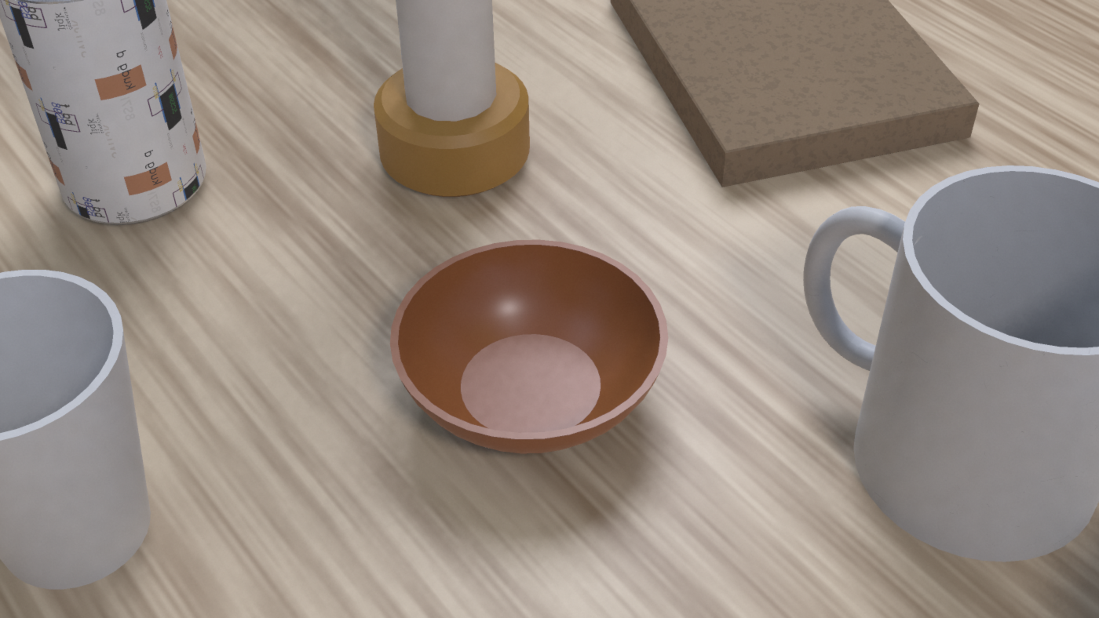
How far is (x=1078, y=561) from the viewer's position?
1.549 feet

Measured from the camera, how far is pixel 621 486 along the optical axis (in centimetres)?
49.7

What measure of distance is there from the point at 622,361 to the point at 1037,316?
0.156 meters

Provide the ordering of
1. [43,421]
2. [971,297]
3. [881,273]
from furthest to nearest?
[881,273] → [971,297] → [43,421]

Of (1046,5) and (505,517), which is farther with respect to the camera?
(1046,5)

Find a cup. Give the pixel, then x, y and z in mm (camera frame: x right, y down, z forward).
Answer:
(75, 450), at (-147, 44, 416)

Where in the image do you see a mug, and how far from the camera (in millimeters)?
[964,388], 423 millimeters

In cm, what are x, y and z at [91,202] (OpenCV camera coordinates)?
(-20.2, -4.7, 59.2)

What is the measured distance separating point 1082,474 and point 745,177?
0.227 meters

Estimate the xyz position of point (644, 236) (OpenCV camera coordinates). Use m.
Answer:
(0.042, -0.032, 0.596)

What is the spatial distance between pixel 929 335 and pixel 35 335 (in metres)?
0.299

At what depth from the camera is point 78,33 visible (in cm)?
53.0

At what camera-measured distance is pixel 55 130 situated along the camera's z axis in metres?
0.567

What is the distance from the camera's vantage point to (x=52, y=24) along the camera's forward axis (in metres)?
0.526

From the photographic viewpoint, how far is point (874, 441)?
479 millimetres

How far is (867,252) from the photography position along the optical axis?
1.926ft

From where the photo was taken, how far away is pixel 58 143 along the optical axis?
0.572 meters

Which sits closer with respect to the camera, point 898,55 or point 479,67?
point 479,67

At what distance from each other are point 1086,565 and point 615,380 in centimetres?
18.2
